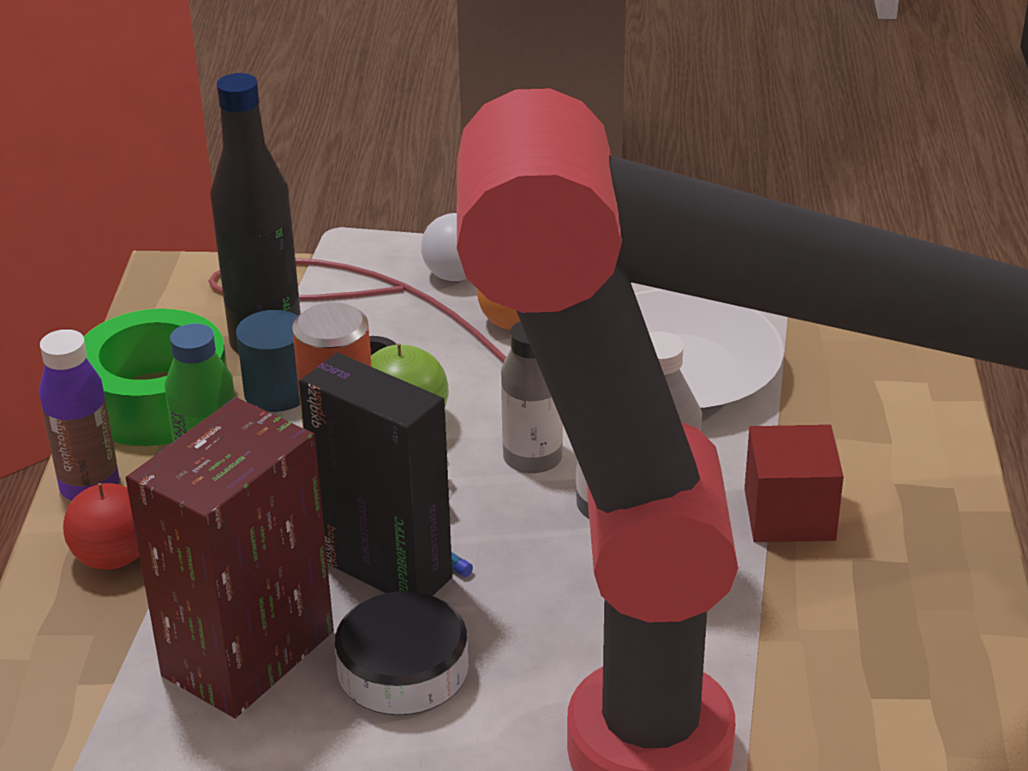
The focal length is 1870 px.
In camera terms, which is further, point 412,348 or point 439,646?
point 412,348

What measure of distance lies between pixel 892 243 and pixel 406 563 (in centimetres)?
40.0

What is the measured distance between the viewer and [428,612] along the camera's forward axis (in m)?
1.21

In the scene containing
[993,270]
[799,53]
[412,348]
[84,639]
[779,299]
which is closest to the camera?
[779,299]

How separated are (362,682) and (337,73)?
260.9 centimetres

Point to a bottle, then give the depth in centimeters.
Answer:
(528, 411), 134.7 centimeters

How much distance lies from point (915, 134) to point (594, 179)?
8.712ft

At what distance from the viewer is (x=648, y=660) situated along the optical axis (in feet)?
3.52

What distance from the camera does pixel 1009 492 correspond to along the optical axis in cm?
260.9

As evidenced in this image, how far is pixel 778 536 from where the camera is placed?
131.4 centimetres

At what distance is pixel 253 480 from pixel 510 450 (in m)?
0.30

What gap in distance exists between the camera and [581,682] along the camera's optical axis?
1.17m

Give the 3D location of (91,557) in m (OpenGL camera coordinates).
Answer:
(-0.288, -0.117, -1.277)

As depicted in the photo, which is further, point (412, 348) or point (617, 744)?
point (412, 348)

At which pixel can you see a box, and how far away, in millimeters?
(233,553), 1123 millimeters

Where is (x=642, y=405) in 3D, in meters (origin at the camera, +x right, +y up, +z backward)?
(0.067, -0.010, -0.970)

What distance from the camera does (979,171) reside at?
331.2 cm

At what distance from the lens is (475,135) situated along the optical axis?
0.93 metres

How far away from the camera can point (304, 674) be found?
1219mm
